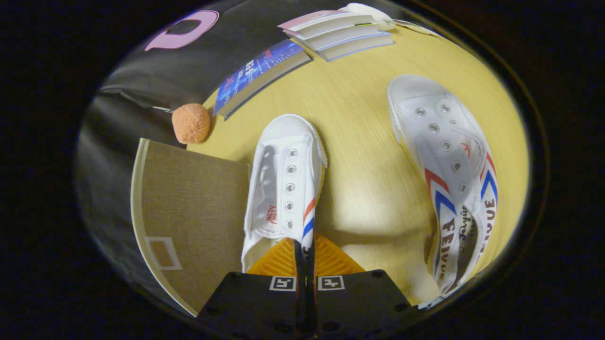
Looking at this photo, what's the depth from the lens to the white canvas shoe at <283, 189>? About 14.9 centimeters from the camera.
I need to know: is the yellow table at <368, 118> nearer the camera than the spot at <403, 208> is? No
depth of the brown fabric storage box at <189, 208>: Close to 12.4 centimeters.
